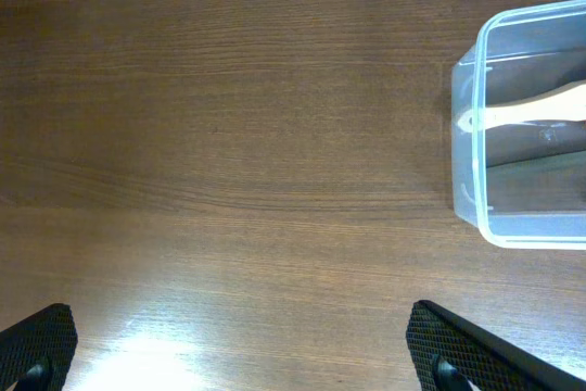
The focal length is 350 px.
lateral gap to the container at pixel (521, 162) ... right: 283 millimeters
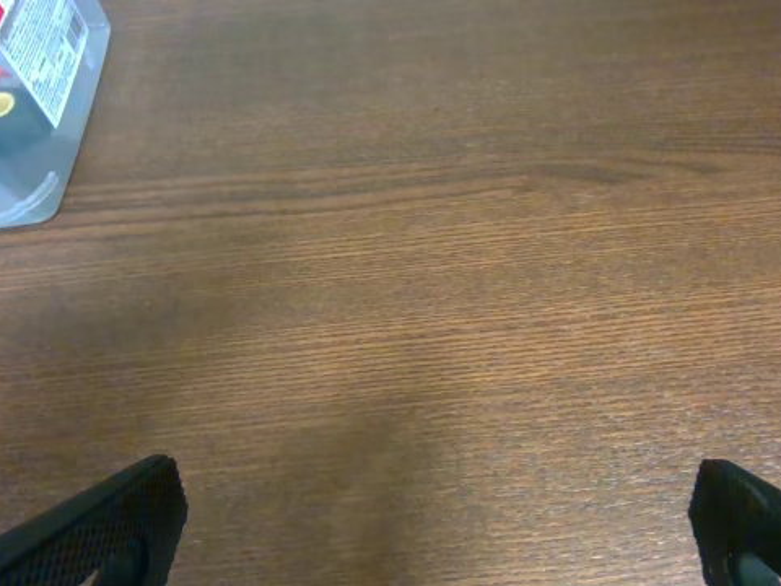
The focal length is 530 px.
lateral gap to the printed label at pixel (44, 31) ... left: 188 millimeters
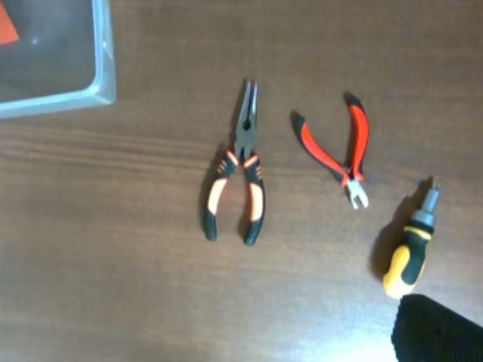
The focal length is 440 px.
lateral gap to the pliers at pixel (240, 152) ... right: 54 millimeters
